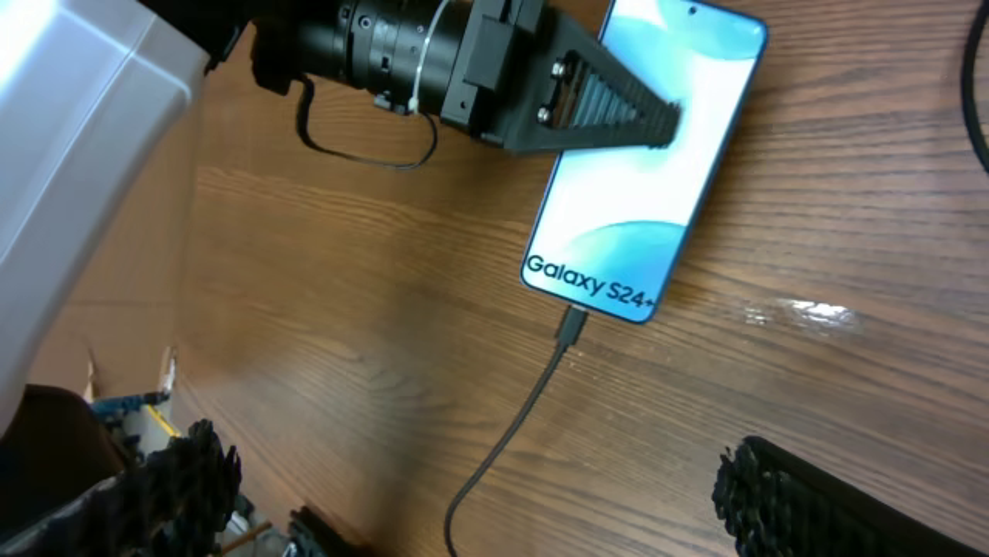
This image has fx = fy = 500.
<question>Whether the phone at pixel (623, 198) is to the gripper's right.</question>
<answer>yes</answer>
<question>Using the camera on my hand, how far up or down is the phone at pixel (623, 198) from where I point?</question>
<answer>0.1 centimetres up in the wrist view.</answer>
<question>Tell me the along-axis distance from the gripper's tips to the phone at pixel (623, 198).</question>
<answer>About 17.7 centimetres.</answer>
